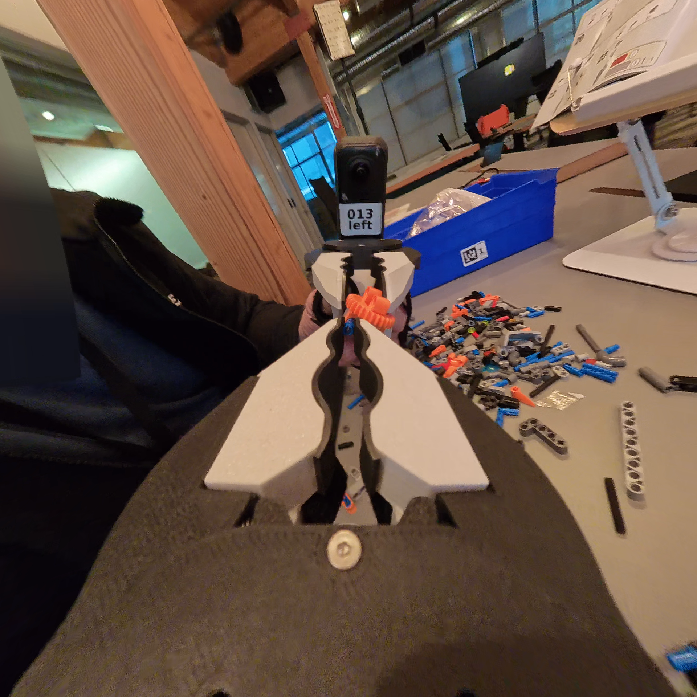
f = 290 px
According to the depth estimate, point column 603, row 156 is 683 mm from the camera.
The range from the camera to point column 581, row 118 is 323 mm.
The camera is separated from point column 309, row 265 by 221 mm.
